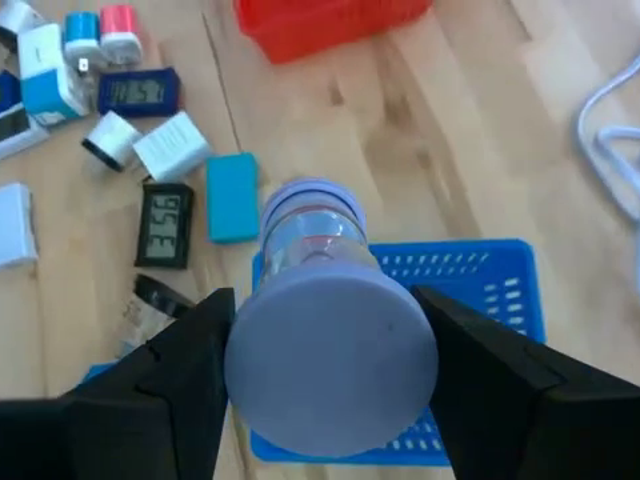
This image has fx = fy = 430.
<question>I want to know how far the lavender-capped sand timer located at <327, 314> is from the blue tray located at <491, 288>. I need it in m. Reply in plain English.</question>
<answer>The real-world distance between the lavender-capped sand timer located at <327, 314> and the blue tray located at <491, 288> is approximately 0.214m.</answer>
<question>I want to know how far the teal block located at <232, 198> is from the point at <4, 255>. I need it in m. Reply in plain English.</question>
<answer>The real-world distance between the teal block located at <232, 198> and the point at <4, 255> is approximately 0.183m.</answer>
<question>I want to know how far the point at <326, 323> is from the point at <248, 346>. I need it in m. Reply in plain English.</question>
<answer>The real-world distance between the point at <326, 323> and the point at <248, 346> is approximately 0.017m.</answer>
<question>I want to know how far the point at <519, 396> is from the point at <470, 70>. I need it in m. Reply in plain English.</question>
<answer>The real-world distance between the point at <519, 396> and the point at <470, 70> is approximately 0.315m.</answer>
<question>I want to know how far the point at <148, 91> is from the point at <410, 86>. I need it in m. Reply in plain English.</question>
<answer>The real-world distance between the point at <148, 91> and the point at <410, 86> is approximately 0.205m.</answer>
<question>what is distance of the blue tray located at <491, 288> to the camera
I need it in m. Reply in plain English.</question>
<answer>The distance between the camera and the blue tray located at <491, 288> comes out to 0.274m.</answer>
